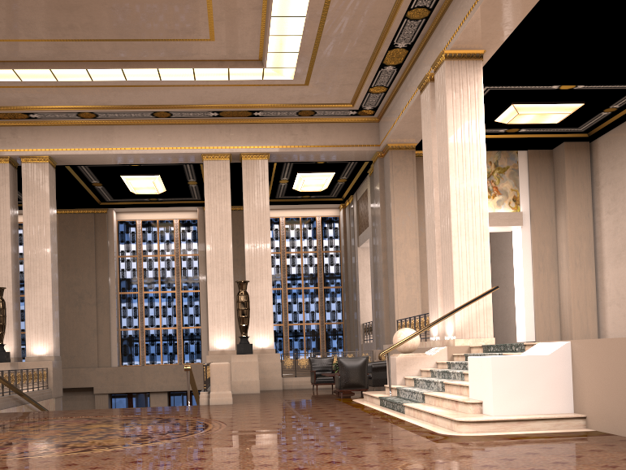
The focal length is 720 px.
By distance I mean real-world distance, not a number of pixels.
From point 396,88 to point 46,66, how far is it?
26.2 feet

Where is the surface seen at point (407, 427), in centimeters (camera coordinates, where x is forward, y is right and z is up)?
(834, 113, -228)

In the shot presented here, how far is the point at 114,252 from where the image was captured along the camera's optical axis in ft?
83.9

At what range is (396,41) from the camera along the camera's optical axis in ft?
50.6

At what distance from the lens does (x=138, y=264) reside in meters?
26.1

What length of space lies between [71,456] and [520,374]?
489cm

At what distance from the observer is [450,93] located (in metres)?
13.6

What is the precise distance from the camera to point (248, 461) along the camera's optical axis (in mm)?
5961

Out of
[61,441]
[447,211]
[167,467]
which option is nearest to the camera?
[167,467]

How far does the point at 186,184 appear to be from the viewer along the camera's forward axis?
76.6ft

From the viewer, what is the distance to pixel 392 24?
1464cm

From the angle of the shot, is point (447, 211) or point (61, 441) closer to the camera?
point (61, 441)

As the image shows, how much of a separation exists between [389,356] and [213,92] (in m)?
8.79

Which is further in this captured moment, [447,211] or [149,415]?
[447,211]

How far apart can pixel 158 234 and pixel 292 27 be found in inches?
529

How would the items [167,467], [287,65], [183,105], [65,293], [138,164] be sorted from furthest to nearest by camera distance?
1. [65,293]
2. [138,164]
3. [183,105]
4. [287,65]
5. [167,467]

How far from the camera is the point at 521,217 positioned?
20119mm

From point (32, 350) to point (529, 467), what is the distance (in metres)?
15.8

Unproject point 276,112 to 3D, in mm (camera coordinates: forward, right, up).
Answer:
(19268, -962, 3147)

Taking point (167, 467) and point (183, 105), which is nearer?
point (167, 467)

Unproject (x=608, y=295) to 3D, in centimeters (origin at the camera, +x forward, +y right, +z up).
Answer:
(1887, 769, -159)

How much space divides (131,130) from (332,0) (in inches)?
303

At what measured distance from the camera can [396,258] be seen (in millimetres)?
18910
